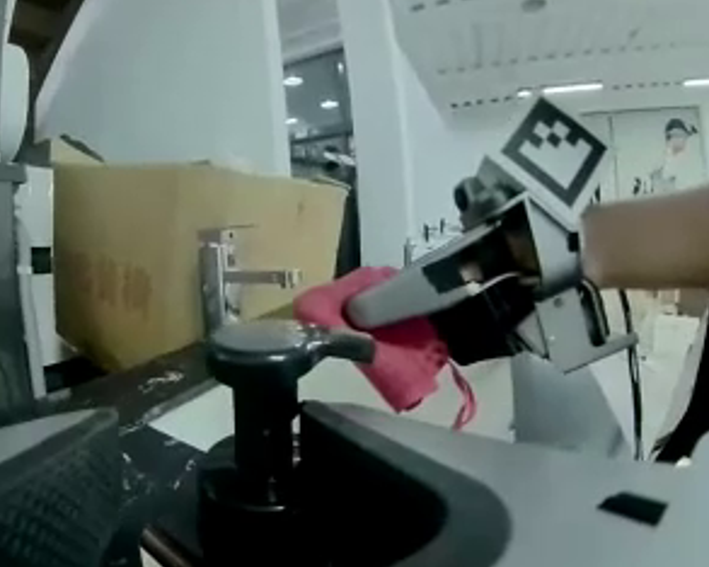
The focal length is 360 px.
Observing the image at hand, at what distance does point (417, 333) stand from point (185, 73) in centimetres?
139.0

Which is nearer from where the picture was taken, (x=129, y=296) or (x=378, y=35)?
(x=129, y=296)

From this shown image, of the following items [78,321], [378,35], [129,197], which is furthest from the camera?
[378,35]

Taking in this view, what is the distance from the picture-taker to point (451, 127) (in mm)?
5431

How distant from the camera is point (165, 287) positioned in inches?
21.63

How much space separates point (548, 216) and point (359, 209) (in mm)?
1744

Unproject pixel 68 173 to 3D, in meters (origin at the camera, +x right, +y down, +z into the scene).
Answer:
(-0.587, -0.230, 0.582)

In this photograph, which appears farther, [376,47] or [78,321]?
[376,47]

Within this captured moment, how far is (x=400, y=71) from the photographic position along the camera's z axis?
71.38 inches

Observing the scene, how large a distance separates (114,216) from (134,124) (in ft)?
3.432

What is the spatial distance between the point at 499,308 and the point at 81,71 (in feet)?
7.113

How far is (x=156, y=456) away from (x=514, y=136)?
326mm

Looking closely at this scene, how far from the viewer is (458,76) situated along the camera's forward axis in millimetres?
4672

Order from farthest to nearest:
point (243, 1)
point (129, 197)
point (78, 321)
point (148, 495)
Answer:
point (243, 1), point (78, 321), point (129, 197), point (148, 495)

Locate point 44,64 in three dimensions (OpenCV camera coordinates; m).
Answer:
(-1.565, -1.190, 1.240)

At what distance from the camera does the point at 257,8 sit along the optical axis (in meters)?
1.018

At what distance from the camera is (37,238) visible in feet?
2.870

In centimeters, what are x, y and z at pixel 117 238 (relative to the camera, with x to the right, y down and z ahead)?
(-42.3, -7.6, 56.0)

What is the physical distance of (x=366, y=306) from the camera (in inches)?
9.50

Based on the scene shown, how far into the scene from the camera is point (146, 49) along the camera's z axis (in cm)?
118.8

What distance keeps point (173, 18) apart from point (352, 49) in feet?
3.207

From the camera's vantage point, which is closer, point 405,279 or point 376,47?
point 405,279

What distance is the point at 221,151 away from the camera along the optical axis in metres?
1.159
